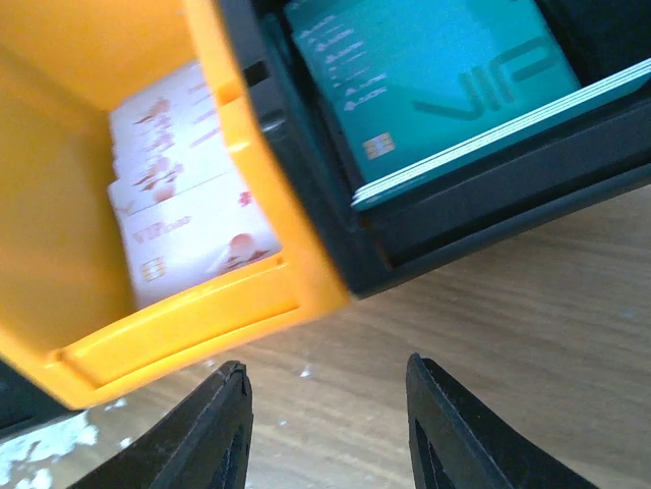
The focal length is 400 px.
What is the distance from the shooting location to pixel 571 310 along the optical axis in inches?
5.50

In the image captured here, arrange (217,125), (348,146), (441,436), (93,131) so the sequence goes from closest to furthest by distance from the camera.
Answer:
(441,436), (348,146), (217,125), (93,131)

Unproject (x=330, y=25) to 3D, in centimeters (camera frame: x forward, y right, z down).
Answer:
(19.3, 0.1, -10.7)

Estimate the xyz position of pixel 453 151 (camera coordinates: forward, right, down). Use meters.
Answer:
(0.111, 0.035, -0.027)

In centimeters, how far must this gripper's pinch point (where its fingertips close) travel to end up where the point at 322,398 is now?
6.9

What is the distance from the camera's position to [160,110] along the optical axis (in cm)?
21.2

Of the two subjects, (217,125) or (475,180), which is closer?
(475,180)

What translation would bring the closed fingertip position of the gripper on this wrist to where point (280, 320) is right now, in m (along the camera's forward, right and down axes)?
(0.041, -0.017, -0.007)

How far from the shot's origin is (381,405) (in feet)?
0.50

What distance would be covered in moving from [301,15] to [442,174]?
0.445 ft

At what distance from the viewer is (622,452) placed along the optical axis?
0.12 m

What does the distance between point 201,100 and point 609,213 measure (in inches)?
7.42

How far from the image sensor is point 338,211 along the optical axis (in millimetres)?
118

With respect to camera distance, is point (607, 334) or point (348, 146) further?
point (348, 146)

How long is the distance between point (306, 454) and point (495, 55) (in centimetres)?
17.7

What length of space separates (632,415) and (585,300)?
1.50 inches

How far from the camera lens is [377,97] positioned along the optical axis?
0.566 feet

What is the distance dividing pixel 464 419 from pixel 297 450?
0.11 metres

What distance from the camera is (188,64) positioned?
0.720ft

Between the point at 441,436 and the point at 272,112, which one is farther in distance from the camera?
the point at 272,112

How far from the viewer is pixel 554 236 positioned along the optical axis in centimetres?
14.8

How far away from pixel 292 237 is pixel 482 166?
6.0cm

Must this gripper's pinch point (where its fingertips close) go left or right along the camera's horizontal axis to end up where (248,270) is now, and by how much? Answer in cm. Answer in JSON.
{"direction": "left", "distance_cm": 2.7}

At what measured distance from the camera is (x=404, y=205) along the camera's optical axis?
4.83 inches

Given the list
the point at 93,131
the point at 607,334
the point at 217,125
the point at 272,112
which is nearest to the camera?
the point at 272,112

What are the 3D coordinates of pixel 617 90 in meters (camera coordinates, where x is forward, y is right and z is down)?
(0.104, 0.077, -0.041)

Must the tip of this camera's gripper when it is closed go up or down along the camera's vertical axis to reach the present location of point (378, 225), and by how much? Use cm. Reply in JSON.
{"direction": "up", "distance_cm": 3.9}
